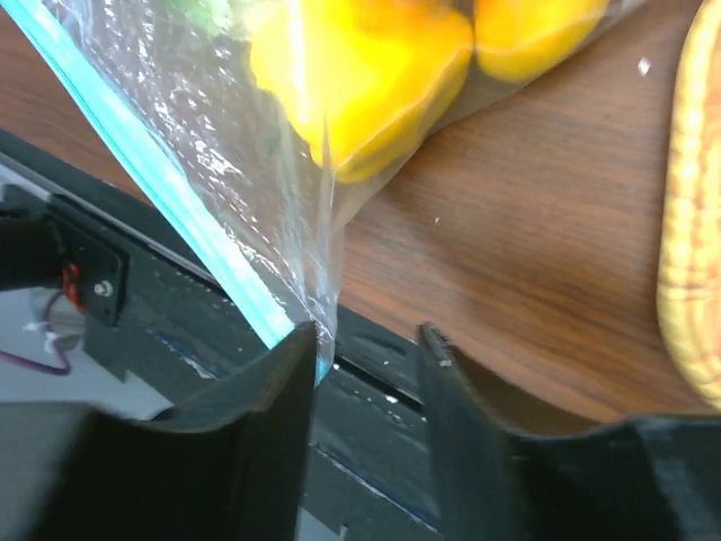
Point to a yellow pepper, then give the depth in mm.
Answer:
[361, 68], 164 mm

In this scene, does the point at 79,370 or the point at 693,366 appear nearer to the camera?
the point at 693,366

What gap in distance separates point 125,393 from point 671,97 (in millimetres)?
452

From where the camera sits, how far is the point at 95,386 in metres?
0.428

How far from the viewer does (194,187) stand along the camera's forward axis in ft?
0.567

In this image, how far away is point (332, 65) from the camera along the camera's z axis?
6.45 inches

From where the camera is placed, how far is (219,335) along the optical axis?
32.9cm

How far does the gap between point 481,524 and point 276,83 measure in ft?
0.527

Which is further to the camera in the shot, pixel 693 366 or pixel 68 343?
pixel 68 343

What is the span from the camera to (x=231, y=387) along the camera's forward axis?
90 mm

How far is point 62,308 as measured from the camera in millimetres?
432

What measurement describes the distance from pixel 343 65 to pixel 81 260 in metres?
0.342

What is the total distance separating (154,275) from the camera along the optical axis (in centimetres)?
35.6

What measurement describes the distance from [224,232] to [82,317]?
336mm

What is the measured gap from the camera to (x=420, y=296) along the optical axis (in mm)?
249

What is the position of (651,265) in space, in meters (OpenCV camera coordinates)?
(0.124, -0.005, 0.193)

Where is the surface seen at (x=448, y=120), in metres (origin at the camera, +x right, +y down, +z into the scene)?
(0.040, -0.079, 0.223)

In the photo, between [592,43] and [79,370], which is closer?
[592,43]
